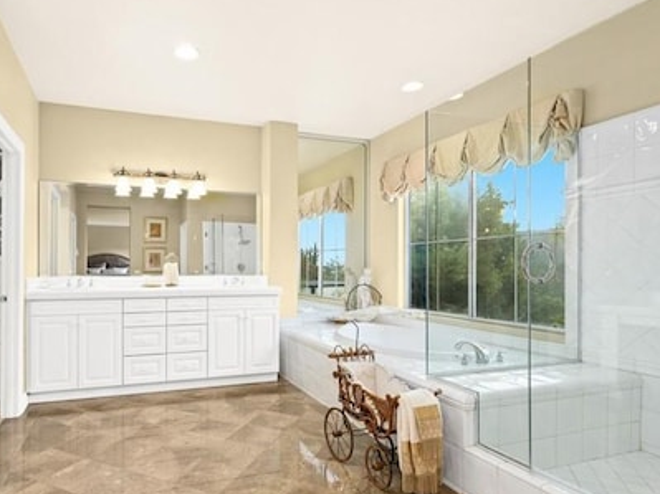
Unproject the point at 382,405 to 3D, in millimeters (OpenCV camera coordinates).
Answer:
(255, 834, 2312)

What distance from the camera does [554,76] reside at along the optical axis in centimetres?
326

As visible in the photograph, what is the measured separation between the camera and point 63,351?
3.13 metres

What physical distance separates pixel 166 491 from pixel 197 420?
0.97 m

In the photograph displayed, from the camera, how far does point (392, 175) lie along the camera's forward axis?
15.9 feet

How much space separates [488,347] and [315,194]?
10.5 feet

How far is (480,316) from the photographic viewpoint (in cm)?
308

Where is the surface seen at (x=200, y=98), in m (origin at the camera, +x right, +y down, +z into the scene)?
(-1.16, -1.30, 3.77)

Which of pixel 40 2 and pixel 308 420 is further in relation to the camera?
pixel 308 420

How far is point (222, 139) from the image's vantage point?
443 cm

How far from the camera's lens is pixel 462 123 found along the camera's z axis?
3.37m

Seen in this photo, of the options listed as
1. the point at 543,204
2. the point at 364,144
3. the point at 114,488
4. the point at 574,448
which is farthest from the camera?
the point at 364,144

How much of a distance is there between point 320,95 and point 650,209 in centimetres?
242

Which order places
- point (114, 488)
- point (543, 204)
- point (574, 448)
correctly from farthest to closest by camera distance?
point (543, 204), point (574, 448), point (114, 488)

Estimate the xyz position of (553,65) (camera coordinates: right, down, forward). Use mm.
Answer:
(1408, -1177, 3269)

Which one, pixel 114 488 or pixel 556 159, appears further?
pixel 556 159

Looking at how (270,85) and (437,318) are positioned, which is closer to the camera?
(437,318)

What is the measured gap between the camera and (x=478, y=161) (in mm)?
3344

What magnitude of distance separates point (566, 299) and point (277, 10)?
244 centimetres

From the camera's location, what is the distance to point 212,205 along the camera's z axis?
4361mm

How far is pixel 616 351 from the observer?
2.81 m

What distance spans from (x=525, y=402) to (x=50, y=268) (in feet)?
12.0

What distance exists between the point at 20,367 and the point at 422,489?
288 cm
